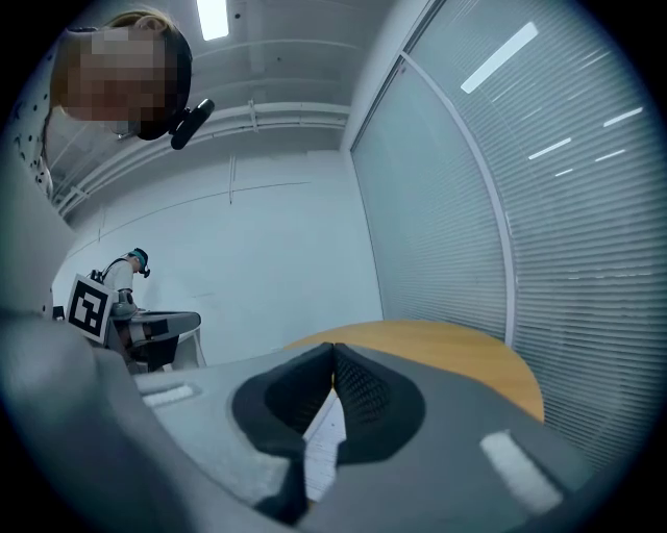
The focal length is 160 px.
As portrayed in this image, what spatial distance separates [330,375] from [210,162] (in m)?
2.562

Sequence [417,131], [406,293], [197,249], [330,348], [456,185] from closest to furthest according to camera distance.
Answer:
[330,348]
[456,185]
[417,131]
[406,293]
[197,249]

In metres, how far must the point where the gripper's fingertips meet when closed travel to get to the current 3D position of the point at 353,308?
1.564

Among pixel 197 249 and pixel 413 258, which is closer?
pixel 413 258

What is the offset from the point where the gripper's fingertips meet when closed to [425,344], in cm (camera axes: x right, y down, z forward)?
(38.6, 28.1, 46.3)

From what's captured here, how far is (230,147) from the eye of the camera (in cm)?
157.6

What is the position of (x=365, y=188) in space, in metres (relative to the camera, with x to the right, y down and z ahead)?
(0.293, -0.758, 1.459)

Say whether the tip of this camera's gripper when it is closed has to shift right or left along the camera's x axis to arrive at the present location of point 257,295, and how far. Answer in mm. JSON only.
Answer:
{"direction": "left", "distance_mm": 772}

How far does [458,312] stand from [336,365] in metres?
0.891

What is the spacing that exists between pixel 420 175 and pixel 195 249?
214.6cm

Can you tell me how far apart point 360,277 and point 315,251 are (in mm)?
545

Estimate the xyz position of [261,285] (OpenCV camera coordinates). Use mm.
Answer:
(-748, 208, 1481)

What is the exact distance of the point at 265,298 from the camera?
1.475 metres

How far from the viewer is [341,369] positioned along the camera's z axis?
9.6cm

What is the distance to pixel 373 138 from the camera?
3.748 ft

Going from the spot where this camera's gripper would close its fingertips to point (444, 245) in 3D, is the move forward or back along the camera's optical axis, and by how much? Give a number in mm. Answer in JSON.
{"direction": "forward", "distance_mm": 633}

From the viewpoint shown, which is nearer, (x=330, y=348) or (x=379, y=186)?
(x=330, y=348)

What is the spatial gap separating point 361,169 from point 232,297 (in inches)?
73.18

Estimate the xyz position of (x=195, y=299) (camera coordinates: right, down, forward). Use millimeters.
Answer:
(-1488, 364, 1322)

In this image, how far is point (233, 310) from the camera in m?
1.403

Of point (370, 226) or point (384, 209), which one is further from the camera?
point (370, 226)

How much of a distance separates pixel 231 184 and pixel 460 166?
82.81 inches

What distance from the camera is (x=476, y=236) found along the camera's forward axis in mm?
557

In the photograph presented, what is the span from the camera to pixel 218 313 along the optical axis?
1366mm

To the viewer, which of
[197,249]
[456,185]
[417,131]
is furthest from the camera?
[197,249]

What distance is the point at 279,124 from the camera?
1340mm

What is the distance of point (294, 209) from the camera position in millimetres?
1632
